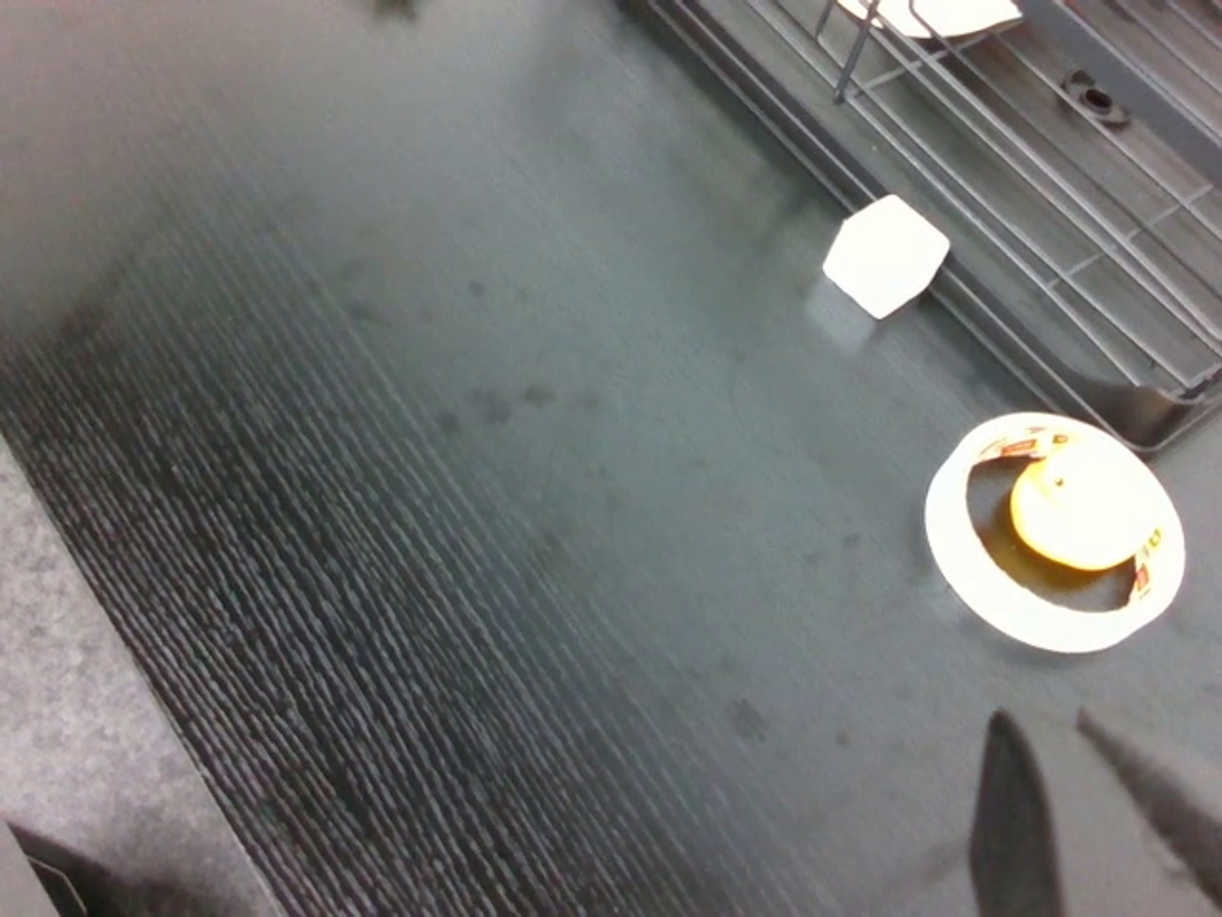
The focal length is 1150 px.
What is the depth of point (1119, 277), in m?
0.500
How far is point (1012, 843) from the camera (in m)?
0.106
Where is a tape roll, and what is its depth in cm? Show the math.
Position in the image: (1072, 532)
Edge pixels: (962, 441), (1144, 623)
Apparent size = sqrt((1144 - 962)**2 + (623 - 441)**2) = 257 px
True size ~ 9.1 cm
Distance from the camera = focal length * true size / apparent size = 1150 * 9.1 / 257 = 40.7 cm
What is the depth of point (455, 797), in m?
0.362
